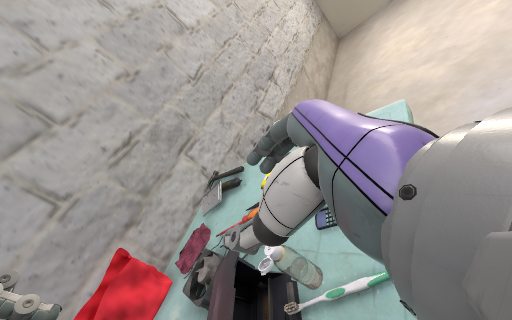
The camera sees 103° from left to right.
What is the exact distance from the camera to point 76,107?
0.80 metres

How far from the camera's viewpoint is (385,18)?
2615 mm

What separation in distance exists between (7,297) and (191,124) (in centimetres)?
103.4

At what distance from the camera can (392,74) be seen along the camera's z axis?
1771mm

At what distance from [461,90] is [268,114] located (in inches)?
46.84

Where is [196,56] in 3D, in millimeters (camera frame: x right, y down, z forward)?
(-373, -649, 1270)

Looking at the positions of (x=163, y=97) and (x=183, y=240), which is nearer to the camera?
(x=183, y=240)

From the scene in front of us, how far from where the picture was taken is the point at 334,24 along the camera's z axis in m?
3.28

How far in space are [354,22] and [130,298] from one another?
4.11m

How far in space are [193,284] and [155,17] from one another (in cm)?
135.6

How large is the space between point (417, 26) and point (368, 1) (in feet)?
4.57

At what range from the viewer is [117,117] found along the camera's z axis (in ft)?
2.91

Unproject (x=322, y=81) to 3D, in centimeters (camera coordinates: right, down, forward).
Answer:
(80.6, -95.2, 245.5)

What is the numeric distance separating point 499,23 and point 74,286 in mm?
2625

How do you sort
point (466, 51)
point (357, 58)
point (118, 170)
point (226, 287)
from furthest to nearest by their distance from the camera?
point (357, 58), point (466, 51), point (118, 170), point (226, 287)

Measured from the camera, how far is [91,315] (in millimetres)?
618

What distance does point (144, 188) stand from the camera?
881mm

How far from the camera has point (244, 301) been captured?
407 millimetres

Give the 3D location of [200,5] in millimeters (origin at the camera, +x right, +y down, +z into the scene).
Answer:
(-389, -1082, 1418)

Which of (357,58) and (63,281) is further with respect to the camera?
(357,58)

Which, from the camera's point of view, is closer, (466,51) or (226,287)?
(226,287)

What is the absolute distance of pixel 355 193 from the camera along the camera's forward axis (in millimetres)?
61

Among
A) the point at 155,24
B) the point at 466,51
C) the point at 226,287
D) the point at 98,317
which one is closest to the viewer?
the point at 226,287
